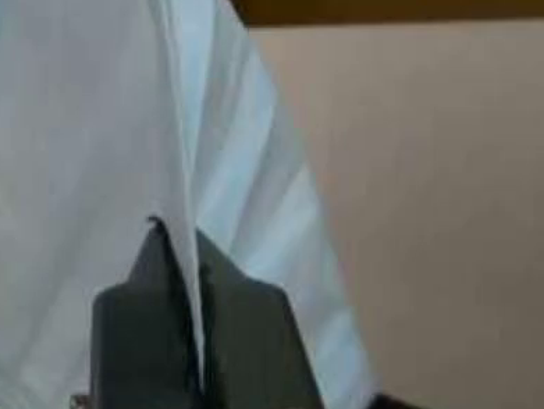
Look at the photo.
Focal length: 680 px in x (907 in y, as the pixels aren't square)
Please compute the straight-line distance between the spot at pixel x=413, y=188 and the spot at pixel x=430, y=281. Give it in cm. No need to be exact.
Straight line: 13 cm.

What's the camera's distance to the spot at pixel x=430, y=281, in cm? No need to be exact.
I'd estimate 129 cm.

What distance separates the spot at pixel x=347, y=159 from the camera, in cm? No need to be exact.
Looks like 136 cm.

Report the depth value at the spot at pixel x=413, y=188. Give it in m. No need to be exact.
Approximately 1.29 m.

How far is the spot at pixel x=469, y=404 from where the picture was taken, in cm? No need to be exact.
I'd say 127 cm.

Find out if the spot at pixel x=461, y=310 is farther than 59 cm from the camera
Yes

